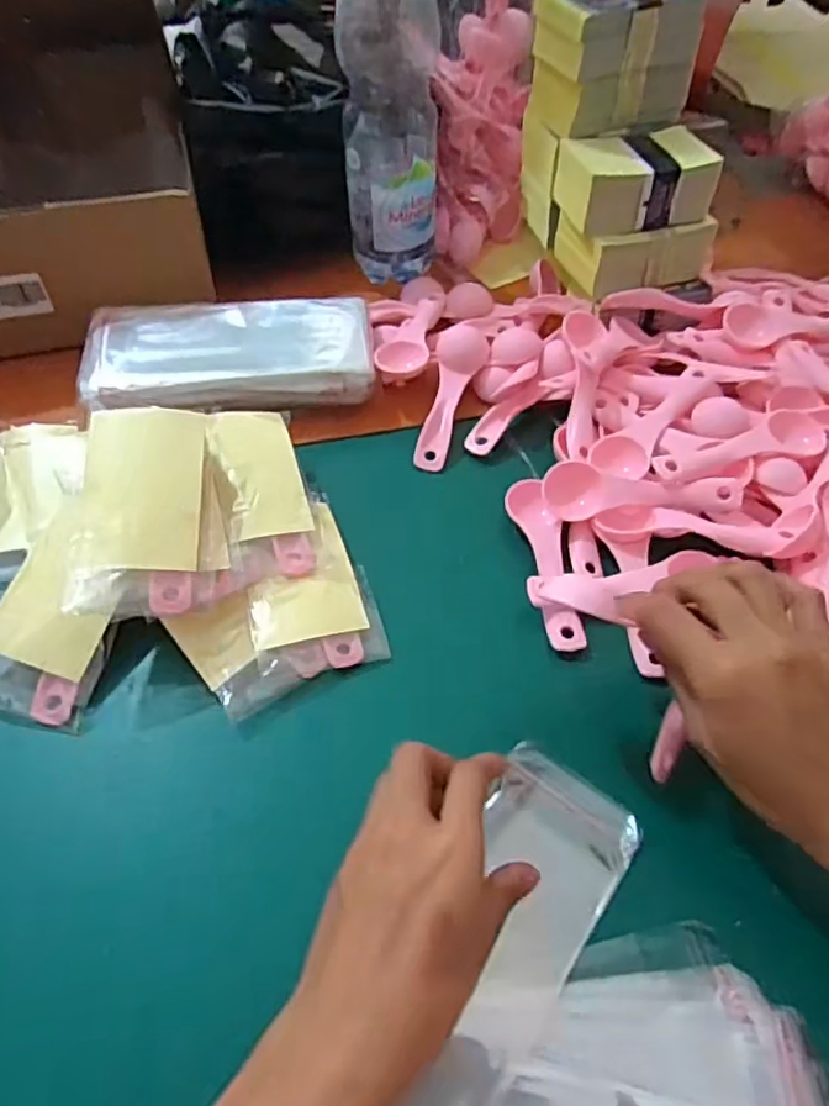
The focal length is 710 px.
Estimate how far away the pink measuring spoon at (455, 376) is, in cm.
48.4
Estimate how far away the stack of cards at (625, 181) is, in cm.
49.7
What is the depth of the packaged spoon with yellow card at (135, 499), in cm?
36.7
